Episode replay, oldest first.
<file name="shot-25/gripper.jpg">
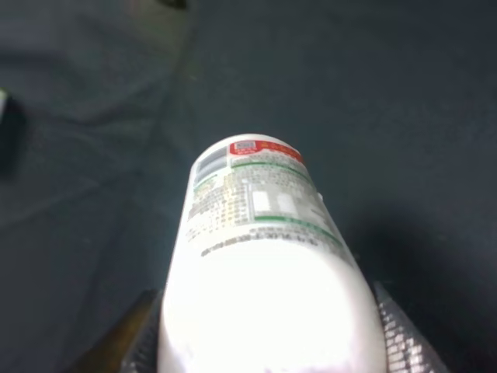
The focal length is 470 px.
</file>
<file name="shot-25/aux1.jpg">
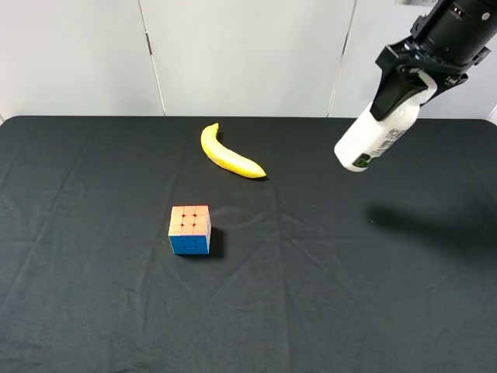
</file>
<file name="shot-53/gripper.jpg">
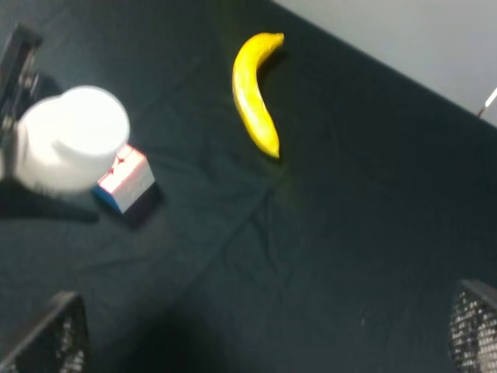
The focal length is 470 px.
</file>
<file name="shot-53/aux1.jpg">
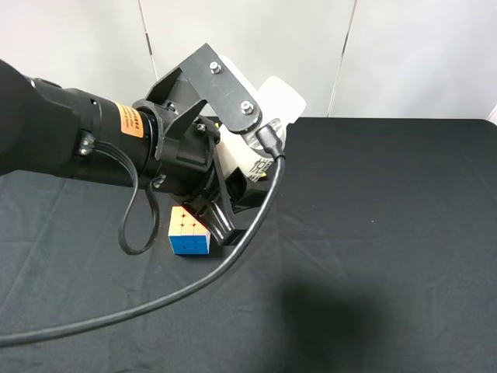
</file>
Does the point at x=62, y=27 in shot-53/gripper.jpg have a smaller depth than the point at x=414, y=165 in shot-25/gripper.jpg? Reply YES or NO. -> NO
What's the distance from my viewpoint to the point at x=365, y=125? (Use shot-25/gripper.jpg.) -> around 32.9 centimetres
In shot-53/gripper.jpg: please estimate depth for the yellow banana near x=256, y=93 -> around 60.2 centimetres
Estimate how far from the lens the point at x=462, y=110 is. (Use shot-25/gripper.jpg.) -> around 32.0 centimetres
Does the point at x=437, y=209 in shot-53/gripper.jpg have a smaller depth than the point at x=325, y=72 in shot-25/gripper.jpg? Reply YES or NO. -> NO
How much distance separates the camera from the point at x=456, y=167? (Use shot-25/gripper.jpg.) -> around 32.4 centimetres
